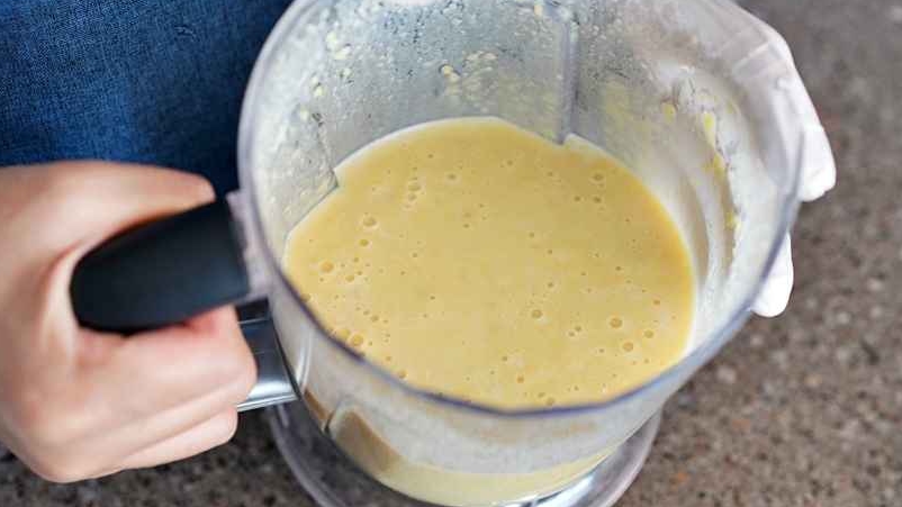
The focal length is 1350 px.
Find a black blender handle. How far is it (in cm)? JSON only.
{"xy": [161, 271], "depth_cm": 34.5}
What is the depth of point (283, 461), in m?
0.50
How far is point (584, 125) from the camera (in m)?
0.49
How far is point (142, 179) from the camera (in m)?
0.37
